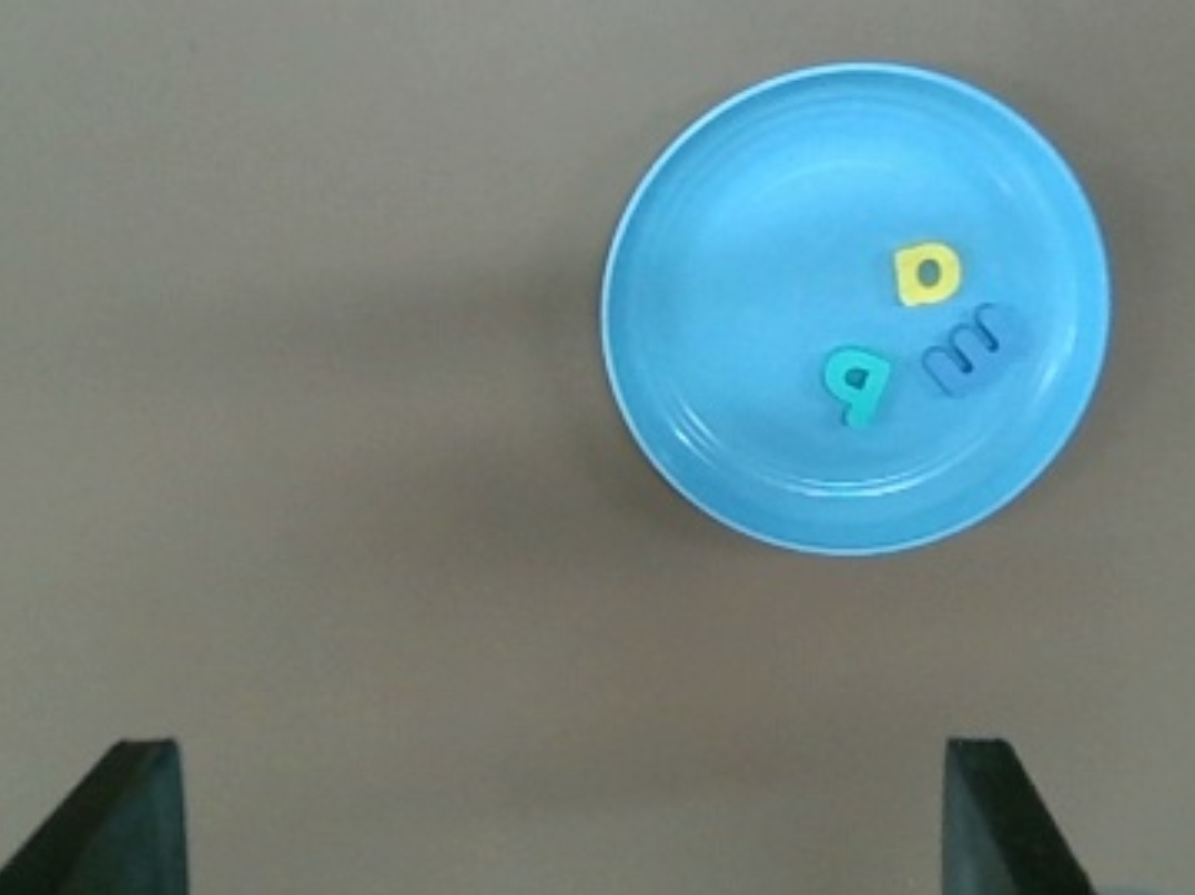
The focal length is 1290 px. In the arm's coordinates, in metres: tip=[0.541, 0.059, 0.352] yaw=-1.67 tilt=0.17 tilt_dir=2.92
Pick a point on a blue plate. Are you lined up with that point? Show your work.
Blue plate: at (857, 291)
Going straight down, the gripper lands at: (639, 221)
Gap right in the image ≈ 0.086 m
Gap up in the image ≈ -0.034 m
Image right, in the arm's axes = (cos(yaw), sin(yaw)) = (cos(-1.67), sin(-1.67)) = (-0.099, -0.995)
Image up, in the arm's axes = (-sin(yaw), cos(yaw)) = (0.995, -0.099)
Move = gap right * image right + gap up * image up = 0.086 * (-0.099, -0.995) + (-0.034) * (0.995, -0.099) = (-0.042, -0.082) m
New position = tip + move = (0.541, 0.059) + (-0.042, -0.082) = (0.499, -0.023) m
Length of the move = sqrt((-0.042)^2 + (-0.082)^2) = 0.092 m
Lined up (within 0.02 m)? 0.092 >= 0.02, so no
